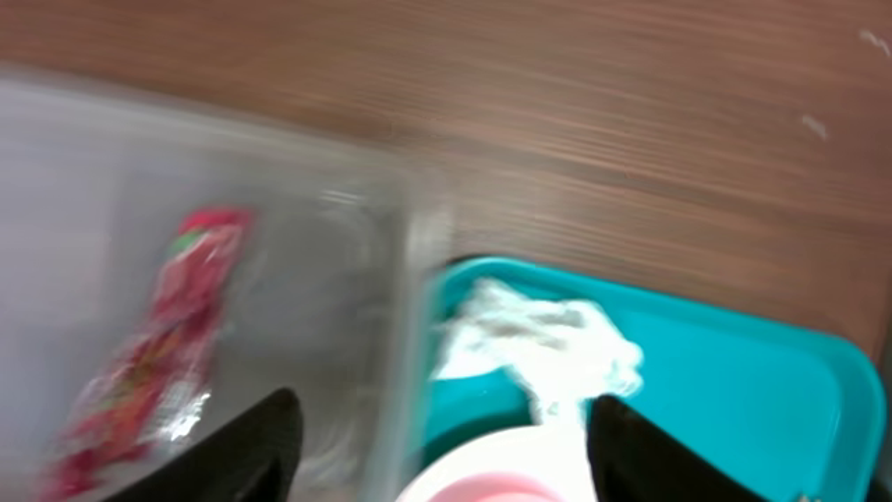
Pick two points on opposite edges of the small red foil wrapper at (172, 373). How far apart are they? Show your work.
Real size ≈ 5.1 cm
Edges: (125, 345), (207, 394)
Size in pixels = √((207 − 125)² + (394 − 345)²) = 96 px
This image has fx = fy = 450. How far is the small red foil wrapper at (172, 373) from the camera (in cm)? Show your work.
Distance = focal length × real size ÷ size in pixels = 450 × 5.1 ÷ 96 = 23.9 cm
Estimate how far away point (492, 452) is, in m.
0.250
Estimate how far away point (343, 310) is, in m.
0.255
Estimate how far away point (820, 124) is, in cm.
28.8
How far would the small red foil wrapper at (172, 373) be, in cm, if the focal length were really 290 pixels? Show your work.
Distance = focal length × real size ÷ size in pixels = 290 × 5.1 ÷ 96 = 15.4 cm
